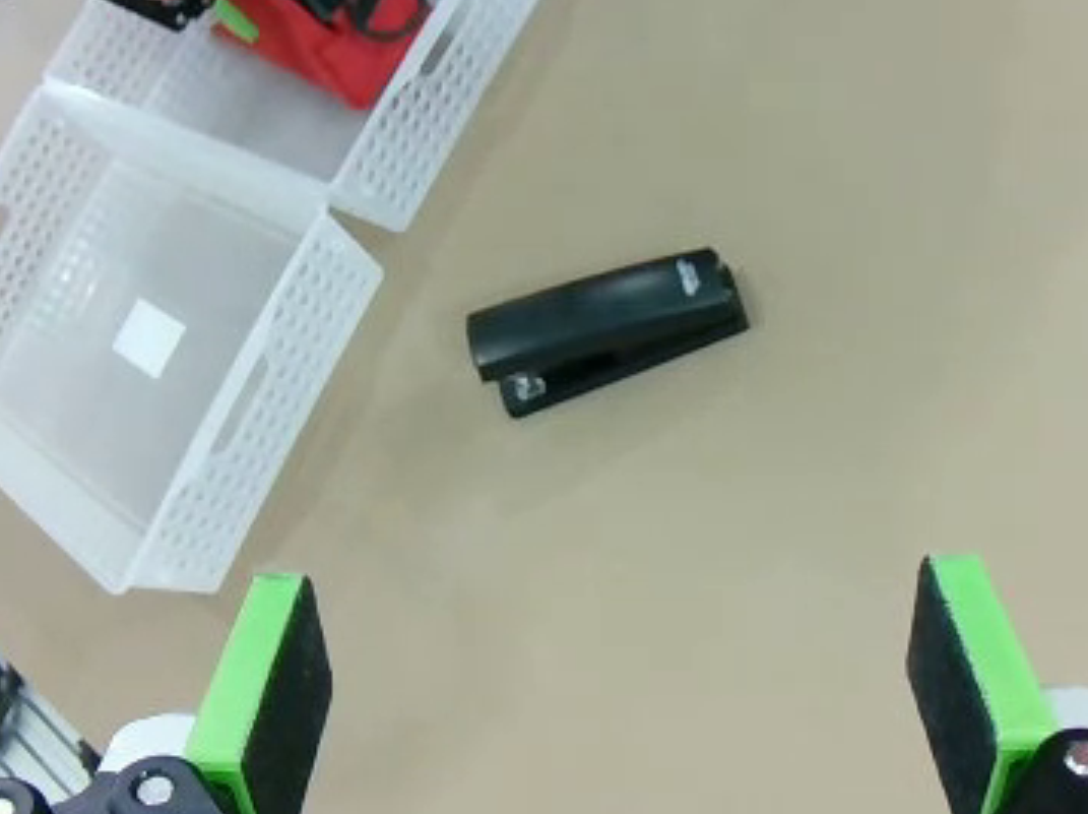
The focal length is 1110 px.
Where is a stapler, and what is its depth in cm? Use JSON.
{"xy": [608, 330], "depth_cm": 46.2}
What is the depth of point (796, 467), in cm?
45.5
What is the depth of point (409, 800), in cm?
45.7
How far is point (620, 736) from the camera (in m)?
0.437
